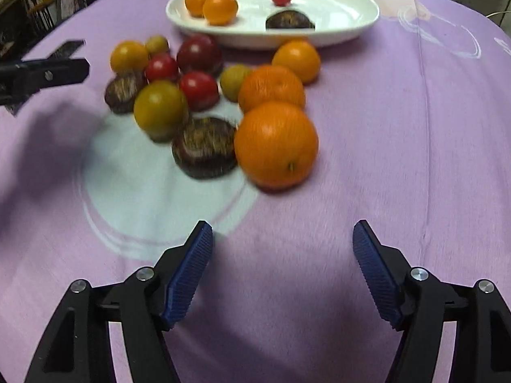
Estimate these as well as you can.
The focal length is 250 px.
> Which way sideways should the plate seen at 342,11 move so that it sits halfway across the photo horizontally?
Left.
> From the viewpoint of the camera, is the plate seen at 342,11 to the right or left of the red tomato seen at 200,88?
Right.
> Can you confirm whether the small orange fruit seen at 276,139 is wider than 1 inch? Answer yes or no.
Yes.
